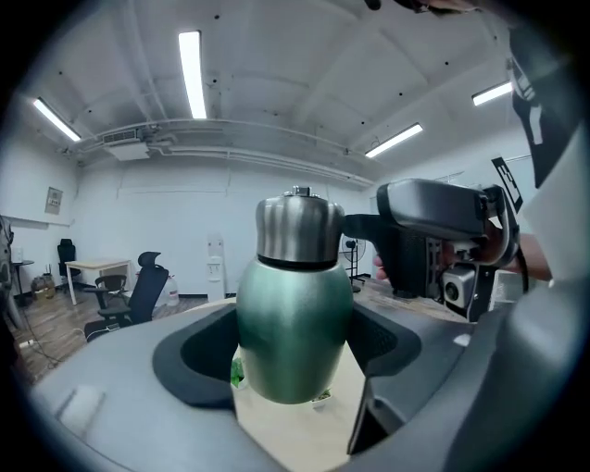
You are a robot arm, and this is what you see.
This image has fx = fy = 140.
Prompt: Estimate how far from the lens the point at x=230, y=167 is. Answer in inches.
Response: 103 in

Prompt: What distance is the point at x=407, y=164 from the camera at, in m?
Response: 2.74 m

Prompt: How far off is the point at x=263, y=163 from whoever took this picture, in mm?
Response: 2559 mm

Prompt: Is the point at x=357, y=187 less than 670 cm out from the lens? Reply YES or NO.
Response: YES

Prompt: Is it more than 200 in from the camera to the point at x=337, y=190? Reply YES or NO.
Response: NO

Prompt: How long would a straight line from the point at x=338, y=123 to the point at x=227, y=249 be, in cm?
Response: 361 cm

